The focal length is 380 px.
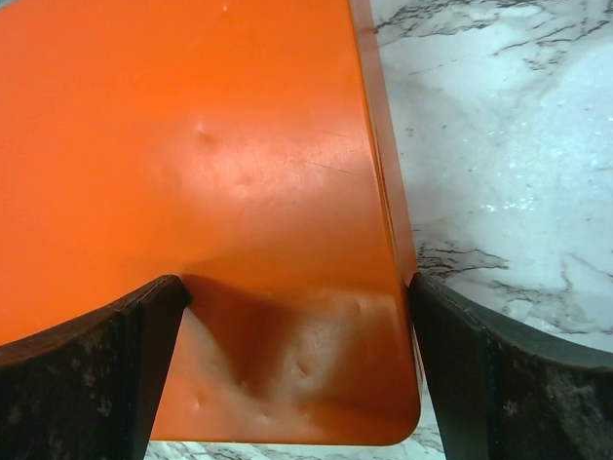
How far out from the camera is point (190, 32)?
14.7 cm

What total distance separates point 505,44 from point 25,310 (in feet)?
0.830

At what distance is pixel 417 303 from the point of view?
0.444 feet

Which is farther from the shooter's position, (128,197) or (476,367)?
(128,197)

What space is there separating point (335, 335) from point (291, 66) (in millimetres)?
95

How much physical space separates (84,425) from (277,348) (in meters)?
0.067

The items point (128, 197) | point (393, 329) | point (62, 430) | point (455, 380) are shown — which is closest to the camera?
point (62, 430)

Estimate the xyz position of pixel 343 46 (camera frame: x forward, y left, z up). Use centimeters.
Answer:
(12.8, -1.2, 6.2)

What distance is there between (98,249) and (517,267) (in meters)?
0.186

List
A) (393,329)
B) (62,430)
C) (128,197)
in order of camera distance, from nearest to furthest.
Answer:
(62,430) < (393,329) < (128,197)

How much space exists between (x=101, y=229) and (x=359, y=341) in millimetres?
118

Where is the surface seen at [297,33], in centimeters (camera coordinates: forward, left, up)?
(13.3, 0.3, 6.8)

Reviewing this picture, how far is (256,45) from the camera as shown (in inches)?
5.44

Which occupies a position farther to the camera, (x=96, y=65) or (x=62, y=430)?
(x=96, y=65)

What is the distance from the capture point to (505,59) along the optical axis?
0.165 meters

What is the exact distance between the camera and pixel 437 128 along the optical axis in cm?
17.8

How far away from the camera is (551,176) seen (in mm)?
163

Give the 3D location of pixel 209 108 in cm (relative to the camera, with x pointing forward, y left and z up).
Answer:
(14.5, 3.7, 4.6)

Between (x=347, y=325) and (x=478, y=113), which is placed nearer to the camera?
(x=347, y=325)

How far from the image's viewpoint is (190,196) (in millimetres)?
149

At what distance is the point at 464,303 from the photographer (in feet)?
0.345

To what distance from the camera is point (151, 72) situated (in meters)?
0.153

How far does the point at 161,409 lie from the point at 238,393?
0.126 feet
